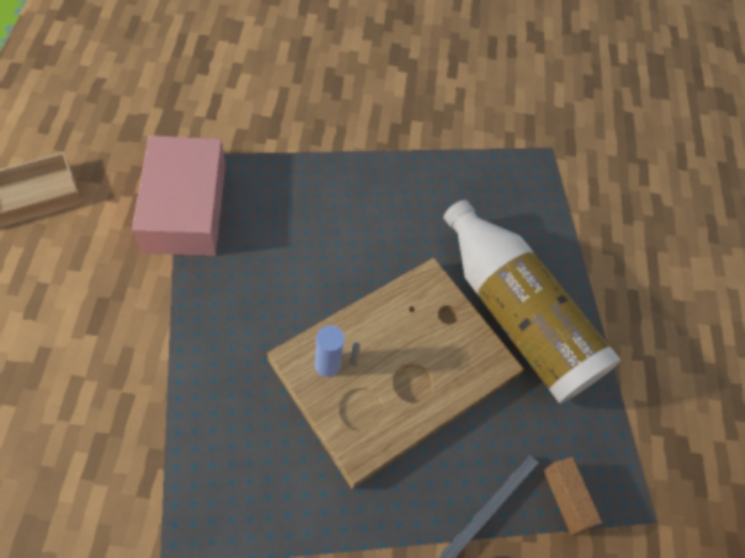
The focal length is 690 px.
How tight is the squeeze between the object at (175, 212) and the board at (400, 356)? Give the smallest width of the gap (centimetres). 12.7 cm
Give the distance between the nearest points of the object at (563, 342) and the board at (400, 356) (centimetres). 0.8 cm
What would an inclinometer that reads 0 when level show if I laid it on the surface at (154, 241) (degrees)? 90 degrees
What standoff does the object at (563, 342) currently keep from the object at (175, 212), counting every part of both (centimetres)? 23.4 cm
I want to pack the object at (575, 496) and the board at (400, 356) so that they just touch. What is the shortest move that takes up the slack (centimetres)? 8.3 cm
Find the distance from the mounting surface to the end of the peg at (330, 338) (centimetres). 6.3 cm
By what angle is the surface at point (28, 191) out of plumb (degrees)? 90 degrees
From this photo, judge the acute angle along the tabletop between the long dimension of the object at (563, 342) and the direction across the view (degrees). 58 degrees
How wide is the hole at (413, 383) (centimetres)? 3.9 cm
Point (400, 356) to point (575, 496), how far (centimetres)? 19.6 cm
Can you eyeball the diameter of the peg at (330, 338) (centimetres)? 2.3 cm
